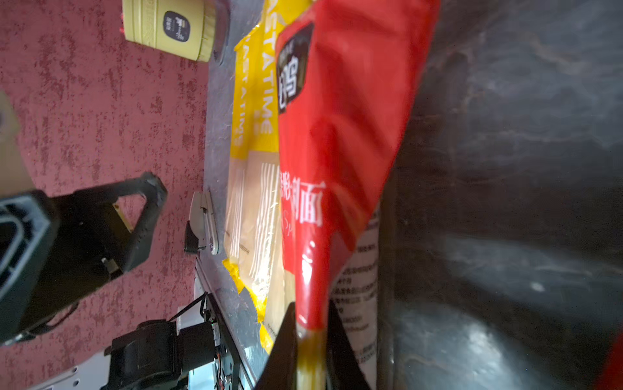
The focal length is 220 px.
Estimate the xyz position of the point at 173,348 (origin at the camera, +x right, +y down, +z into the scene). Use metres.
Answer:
(-0.215, 0.236, 0.351)

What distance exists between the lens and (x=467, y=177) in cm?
9.8

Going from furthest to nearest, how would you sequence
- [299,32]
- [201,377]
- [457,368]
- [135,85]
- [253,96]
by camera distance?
[135,85] → [201,377] → [253,96] → [457,368] → [299,32]

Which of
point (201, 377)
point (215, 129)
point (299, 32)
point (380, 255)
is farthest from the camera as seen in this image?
point (215, 129)

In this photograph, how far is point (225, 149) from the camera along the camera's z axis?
425 millimetres

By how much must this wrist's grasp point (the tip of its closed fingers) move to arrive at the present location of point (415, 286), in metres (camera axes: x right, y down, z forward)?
(0.057, -0.003, 0.021)

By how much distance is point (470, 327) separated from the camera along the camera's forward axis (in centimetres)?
9.6

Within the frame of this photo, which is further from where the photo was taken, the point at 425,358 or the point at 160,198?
the point at 160,198

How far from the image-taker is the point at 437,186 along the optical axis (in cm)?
10.8

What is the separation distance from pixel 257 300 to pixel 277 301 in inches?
1.78

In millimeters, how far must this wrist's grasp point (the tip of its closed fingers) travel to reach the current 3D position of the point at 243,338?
289

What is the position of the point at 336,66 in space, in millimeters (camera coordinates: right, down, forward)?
(9, -36, 68)

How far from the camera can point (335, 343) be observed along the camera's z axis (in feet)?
0.235

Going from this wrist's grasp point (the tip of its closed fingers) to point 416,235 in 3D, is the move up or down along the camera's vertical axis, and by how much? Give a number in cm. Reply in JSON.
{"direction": "up", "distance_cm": 2.9}

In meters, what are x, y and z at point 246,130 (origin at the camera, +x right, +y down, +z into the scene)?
(-0.074, -0.068, 0.263)

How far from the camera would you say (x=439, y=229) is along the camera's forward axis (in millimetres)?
107

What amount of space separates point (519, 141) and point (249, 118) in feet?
0.752

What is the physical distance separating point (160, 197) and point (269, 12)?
17.3 cm

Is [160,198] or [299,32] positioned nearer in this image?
[299,32]

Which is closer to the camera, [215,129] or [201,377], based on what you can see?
[201,377]

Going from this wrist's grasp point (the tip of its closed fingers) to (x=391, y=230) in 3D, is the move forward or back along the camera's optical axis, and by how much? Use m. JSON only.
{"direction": "forward", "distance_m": 0.033}

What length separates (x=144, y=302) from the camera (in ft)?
1.980

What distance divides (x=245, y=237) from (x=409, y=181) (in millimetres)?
184

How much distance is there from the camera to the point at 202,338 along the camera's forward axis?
14.92 inches

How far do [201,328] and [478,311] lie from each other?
0.436 m

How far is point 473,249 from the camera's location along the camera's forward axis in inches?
3.78

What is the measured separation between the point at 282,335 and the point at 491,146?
108mm
